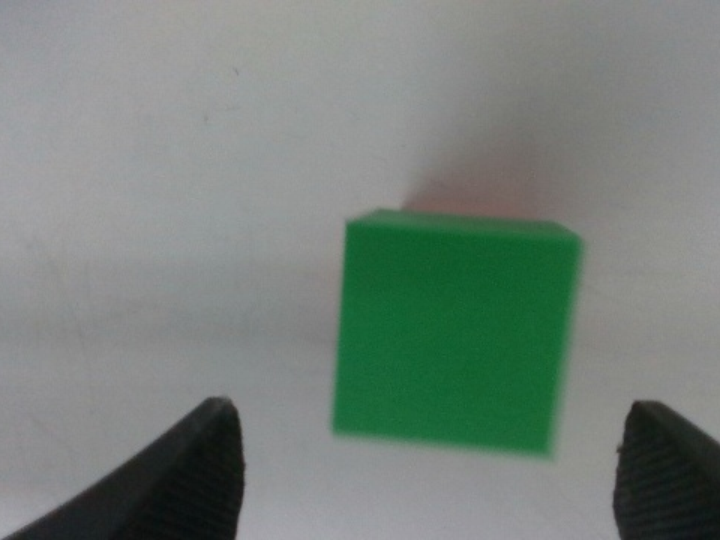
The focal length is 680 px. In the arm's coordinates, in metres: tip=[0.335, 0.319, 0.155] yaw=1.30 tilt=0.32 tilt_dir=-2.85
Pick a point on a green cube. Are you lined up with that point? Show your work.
Green cube: at (455, 330)
Spot straight below the gripper: (450, 394)
Gap right in the picture ≈ 0.001 m
Gap up in the picture ≈ 0.016 m
Picture right, in the arm's axes = (cos(yaw), sin(yaw)) = (cos(1.30), sin(1.30)) = (0.267, 0.964)
Picture up, in the arm's axes = (-sin(yaw), cos(yaw)) = (-0.964, 0.267)
Move = gap right × picture right + gap up × picture up = 0.001 × (0.267, 0.964) + 0.016 × (-0.964, 0.267) = (-0.015, 0.005) m
Target = tip + move = (0.335, 0.319) + (-0.015, 0.005) = (0.320, 0.324) m
Distance to move = √((-0.015)² + 0.005²) = 0.016 m
Lined up (within 0.02 m)? 0.016 < 0.02, so yes
